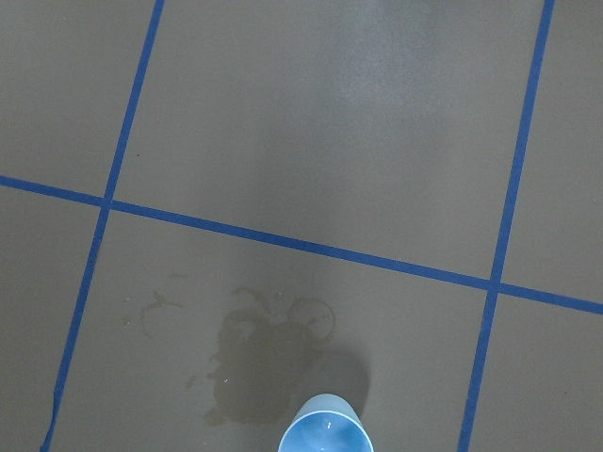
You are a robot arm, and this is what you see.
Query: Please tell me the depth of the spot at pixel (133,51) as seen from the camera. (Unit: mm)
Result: 462 millimetres
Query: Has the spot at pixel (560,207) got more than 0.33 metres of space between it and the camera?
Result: yes
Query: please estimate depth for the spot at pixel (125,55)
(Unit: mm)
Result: 462 millimetres
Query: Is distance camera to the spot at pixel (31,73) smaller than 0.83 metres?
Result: yes
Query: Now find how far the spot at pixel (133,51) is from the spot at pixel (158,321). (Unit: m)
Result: 0.286 metres
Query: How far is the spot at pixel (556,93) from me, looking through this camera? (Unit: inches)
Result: 16.8 inches
